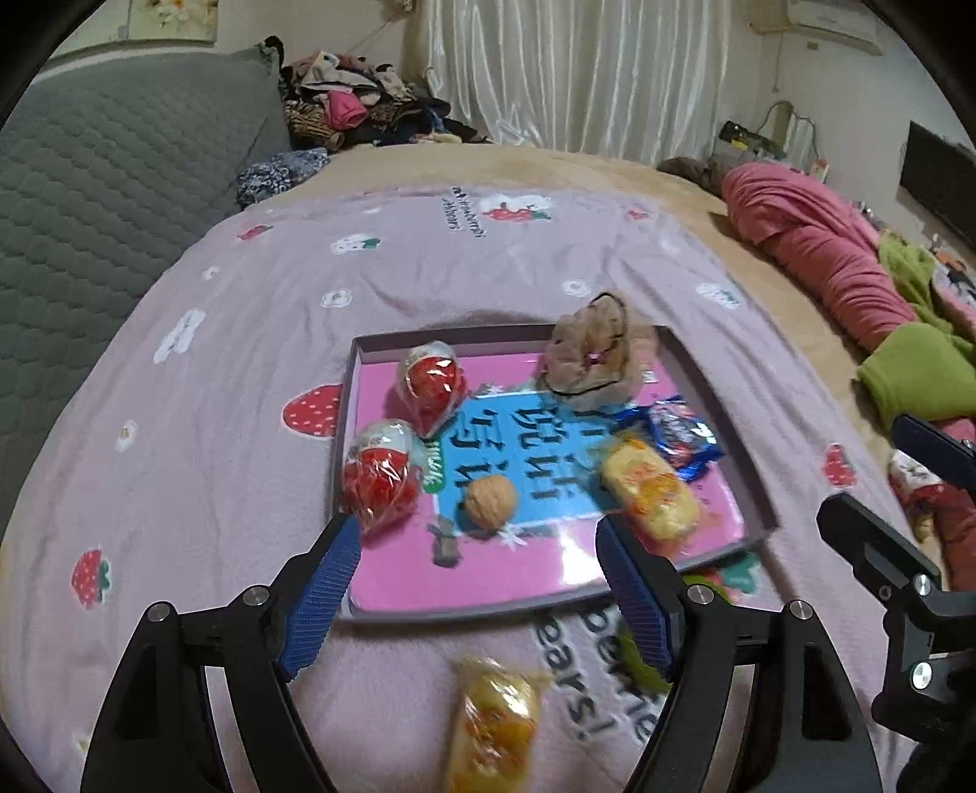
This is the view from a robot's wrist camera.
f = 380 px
Q: Cropping slivers off the image's lower edge, which object is lost sooner, the glossy pink tray liner or the nearby yellow snack packet at [490, 726]?
1: the glossy pink tray liner
2: the nearby yellow snack packet
A: 2
Q: Suppose a sound pulse were emitted from the camera. Which would it hit later, the glossy pink tray liner or the nearby yellow snack packet at [490, 726]?
1: the nearby yellow snack packet
2: the glossy pink tray liner
A: 2
